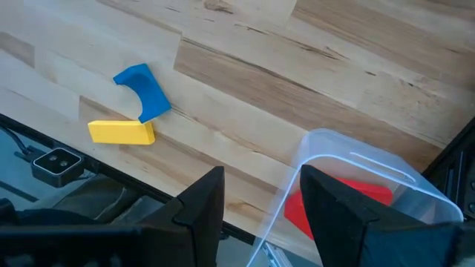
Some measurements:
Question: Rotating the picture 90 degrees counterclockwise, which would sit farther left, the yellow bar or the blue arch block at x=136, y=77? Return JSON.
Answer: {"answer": "the blue arch block"}

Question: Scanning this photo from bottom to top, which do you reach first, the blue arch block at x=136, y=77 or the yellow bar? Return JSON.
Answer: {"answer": "the yellow bar"}

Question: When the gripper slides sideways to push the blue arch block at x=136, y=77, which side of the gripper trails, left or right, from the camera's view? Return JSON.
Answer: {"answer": "right"}

